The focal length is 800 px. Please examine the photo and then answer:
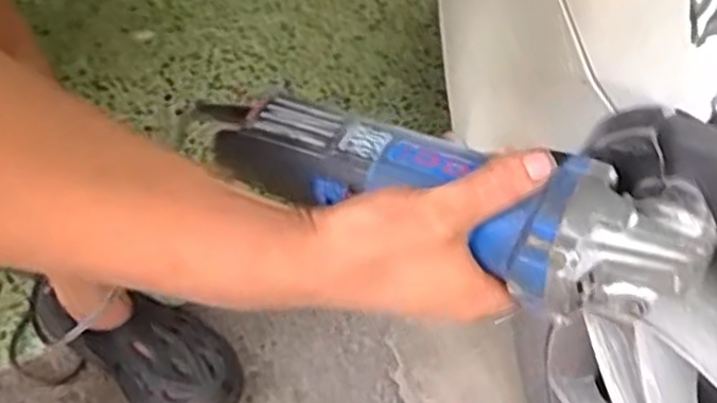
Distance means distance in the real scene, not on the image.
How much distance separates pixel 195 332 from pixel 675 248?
74.7 centimetres

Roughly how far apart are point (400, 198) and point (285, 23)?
1.136 meters

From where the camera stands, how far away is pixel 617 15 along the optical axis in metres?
0.471

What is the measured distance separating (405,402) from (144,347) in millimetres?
313

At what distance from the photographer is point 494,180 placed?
37.5cm

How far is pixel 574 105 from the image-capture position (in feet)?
1.690

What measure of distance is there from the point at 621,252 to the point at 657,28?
15.5cm

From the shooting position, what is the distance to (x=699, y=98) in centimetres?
42.0

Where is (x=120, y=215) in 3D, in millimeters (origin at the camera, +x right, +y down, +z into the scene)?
(-97, 6, 359)

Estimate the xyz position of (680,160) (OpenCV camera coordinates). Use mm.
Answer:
(163, -21, 386)

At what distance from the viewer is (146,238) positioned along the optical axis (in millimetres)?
364

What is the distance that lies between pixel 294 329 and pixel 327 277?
2.246 ft

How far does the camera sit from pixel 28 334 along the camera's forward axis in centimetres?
107.3

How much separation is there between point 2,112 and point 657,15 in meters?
0.335

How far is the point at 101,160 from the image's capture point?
36.6 cm

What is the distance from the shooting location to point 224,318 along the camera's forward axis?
106.6cm

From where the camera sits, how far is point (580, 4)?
50.0cm

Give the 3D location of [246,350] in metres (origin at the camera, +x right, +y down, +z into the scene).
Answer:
(-0.133, 0.185, 1.043)
